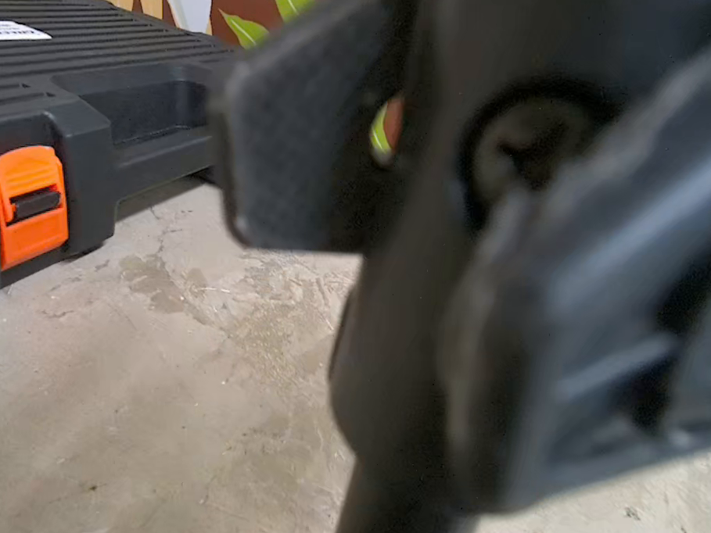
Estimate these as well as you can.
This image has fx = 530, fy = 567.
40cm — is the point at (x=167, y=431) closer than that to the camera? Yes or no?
Yes.
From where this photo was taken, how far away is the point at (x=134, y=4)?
Around 62.3cm.
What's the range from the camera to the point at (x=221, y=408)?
It's 22.3cm away.
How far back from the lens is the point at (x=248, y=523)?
Roughly 18.1cm from the viewpoint.
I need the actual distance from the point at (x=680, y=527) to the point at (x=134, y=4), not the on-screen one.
Just about 68.3cm.
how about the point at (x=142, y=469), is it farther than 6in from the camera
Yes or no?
Yes.
